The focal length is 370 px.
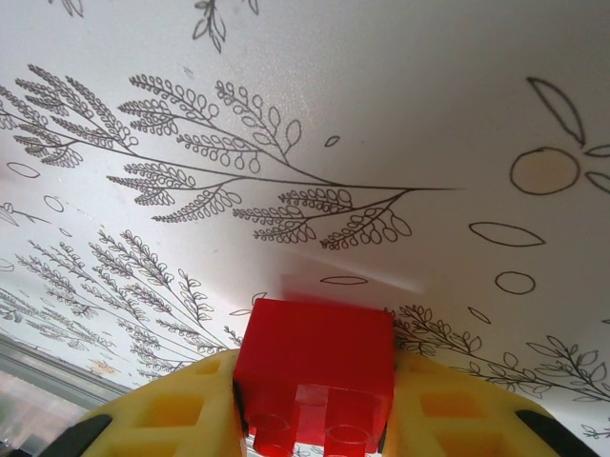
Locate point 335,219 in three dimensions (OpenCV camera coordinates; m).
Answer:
(0.005, -0.002, 0.072)

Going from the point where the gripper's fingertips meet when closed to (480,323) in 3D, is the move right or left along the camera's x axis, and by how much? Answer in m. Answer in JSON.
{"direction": "right", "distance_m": 0.034}

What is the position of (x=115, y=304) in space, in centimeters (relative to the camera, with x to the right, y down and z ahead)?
(-6.9, 2.7, 13.3)

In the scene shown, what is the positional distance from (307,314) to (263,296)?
0.057 feet

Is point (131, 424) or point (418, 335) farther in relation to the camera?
point (418, 335)

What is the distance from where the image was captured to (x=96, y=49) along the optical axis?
2.62 inches

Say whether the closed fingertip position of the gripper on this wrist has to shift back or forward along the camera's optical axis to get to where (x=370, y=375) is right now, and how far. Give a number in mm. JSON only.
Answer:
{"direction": "back", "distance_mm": 20}

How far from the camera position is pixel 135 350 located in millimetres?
156

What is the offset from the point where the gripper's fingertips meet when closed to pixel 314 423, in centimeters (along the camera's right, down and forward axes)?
(0.0, 0.8, -1.0)

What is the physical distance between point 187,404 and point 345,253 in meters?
0.042

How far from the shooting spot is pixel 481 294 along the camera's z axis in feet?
0.233

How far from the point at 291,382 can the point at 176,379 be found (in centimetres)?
2.3

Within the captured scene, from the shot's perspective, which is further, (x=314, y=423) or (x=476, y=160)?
(x=314, y=423)

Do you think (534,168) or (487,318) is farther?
(487,318)

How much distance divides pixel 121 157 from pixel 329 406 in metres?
0.070

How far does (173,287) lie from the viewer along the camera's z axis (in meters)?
0.110

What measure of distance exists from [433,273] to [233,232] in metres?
0.044

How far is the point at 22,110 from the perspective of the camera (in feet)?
0.278

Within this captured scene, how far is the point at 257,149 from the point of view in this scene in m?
0.068

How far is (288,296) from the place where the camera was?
9.3 cm

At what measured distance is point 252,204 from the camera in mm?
77

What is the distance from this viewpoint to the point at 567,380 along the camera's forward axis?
0.253 ft

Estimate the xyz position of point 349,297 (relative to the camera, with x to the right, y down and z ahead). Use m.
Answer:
(0.009, 0.016, 0.085)

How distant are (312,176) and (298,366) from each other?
0.038 metres

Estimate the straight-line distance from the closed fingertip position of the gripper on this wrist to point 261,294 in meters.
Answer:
0.023
